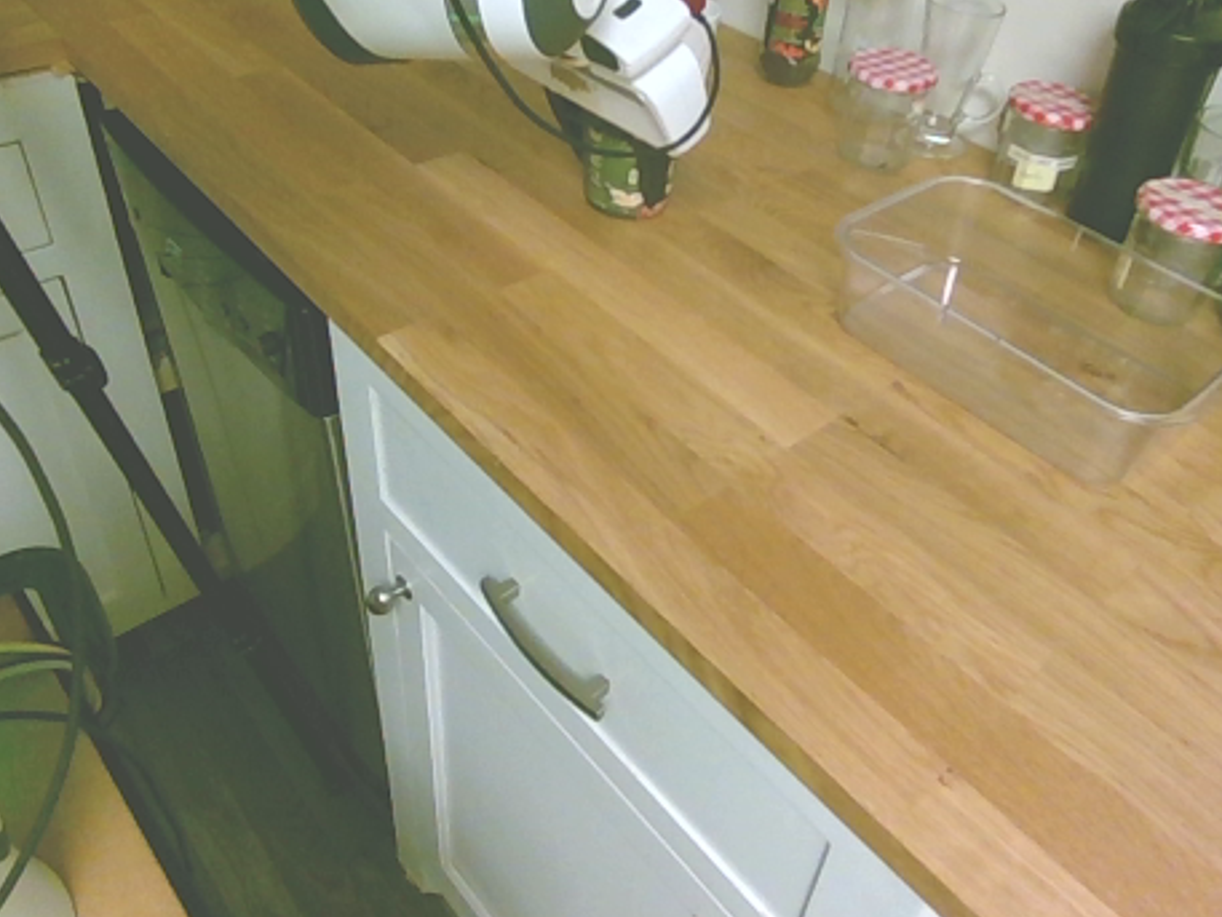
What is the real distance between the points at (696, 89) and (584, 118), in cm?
15.9
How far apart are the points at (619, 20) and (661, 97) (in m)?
0.06
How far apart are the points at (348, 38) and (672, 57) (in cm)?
21.1
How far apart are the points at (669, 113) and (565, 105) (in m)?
0.15
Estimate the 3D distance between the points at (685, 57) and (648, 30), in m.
0.04
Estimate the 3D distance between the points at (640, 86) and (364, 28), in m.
0.18
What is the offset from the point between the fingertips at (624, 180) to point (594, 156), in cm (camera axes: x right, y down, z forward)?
-2.5, -2.2, 0.8
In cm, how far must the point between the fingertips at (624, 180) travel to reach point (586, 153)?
3.9
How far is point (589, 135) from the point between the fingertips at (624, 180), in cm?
4.7
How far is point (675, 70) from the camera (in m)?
0.71
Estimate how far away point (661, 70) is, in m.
0.70
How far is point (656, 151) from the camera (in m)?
0.81
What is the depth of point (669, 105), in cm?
71.4
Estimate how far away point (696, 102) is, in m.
0.73
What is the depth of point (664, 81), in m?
0.70
